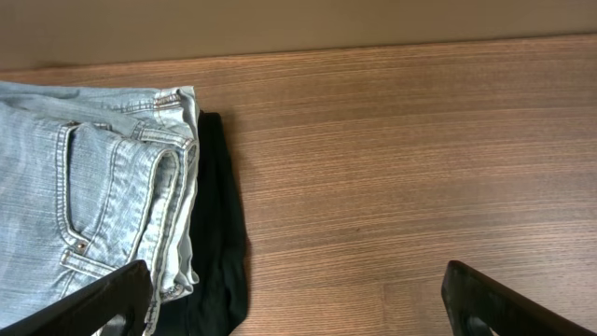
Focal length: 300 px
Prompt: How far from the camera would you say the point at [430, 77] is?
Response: 36.9 centimetres

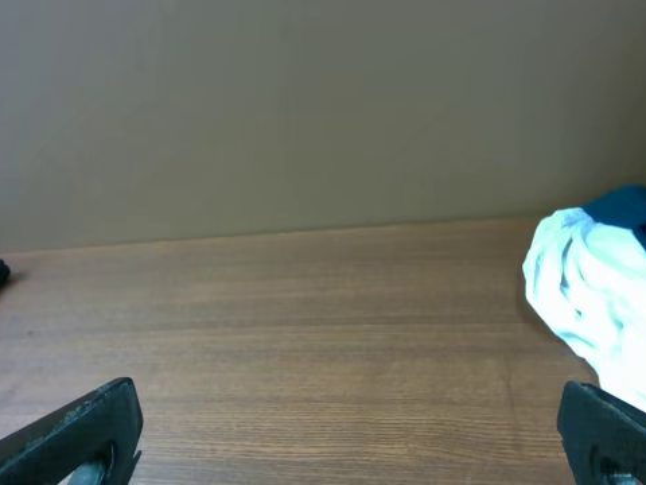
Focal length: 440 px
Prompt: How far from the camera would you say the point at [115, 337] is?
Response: 47.4 centimetres

